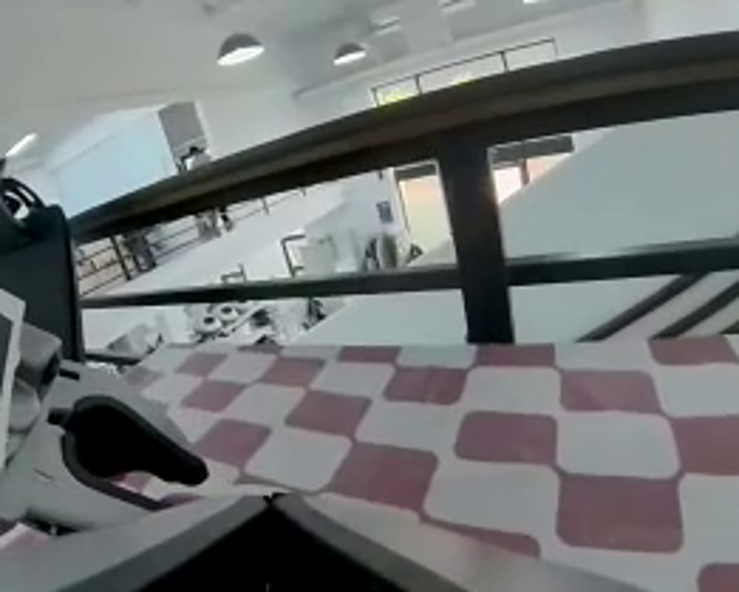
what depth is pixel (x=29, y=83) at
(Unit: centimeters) 326.7 cm.
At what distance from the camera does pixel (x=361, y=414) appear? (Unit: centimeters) 43.6 cm.
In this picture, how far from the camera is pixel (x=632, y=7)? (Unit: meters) 4.727 m.
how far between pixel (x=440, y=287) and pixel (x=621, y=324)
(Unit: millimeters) 1540 mm.
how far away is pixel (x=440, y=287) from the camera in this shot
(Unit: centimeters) 60.8 cm.
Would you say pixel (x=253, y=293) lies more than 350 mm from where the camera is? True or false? True.
